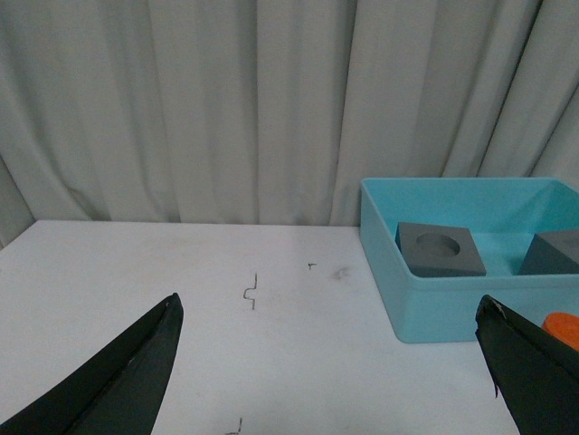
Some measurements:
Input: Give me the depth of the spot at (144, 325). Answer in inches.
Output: Depth: 3.3in.
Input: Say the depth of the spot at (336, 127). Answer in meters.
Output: Approximately 0.520m.
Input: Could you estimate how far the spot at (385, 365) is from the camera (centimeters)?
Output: The spot at (385, 365) sits about 38.5cm away.
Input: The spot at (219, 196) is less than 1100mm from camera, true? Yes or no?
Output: yes
